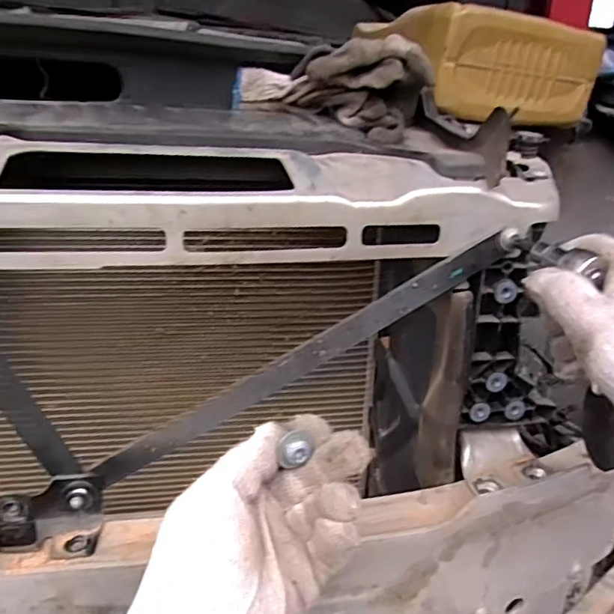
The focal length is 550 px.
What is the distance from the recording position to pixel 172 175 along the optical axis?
0.426 metres

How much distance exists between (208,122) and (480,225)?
0.236 meters

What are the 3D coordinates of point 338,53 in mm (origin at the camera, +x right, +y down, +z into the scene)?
(27, -219, 475)

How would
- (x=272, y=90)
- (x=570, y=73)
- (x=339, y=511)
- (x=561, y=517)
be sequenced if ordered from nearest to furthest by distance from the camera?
(x=339, y=511) → (x=561, y=517) → (x=272, y=90) → (x=570, y=73)

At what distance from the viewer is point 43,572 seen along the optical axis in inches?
13.37

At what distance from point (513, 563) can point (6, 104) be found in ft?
1.756

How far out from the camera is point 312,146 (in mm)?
465

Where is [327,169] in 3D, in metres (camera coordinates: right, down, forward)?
(0.015, -0.102, 0.407)

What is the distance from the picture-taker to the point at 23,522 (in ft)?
1.128

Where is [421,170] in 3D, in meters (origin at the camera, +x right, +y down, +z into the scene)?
(0.083, -0.099, 0.398)

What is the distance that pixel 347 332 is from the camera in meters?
0.393

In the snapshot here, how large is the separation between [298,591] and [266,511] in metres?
0.042

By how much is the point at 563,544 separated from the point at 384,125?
388 millimetres

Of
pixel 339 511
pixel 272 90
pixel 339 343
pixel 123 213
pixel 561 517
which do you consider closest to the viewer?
pixel 339 511

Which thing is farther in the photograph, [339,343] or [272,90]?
[272,90]

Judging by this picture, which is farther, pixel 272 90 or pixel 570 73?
pixel 570 73

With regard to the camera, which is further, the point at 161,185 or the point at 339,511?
the point at 161,185

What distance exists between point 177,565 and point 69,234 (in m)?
0.203

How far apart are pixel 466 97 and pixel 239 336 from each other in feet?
1.120

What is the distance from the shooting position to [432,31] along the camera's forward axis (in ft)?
1.816

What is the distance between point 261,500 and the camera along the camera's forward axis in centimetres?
29.8

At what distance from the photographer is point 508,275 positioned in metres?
0.419

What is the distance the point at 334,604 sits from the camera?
387 mm
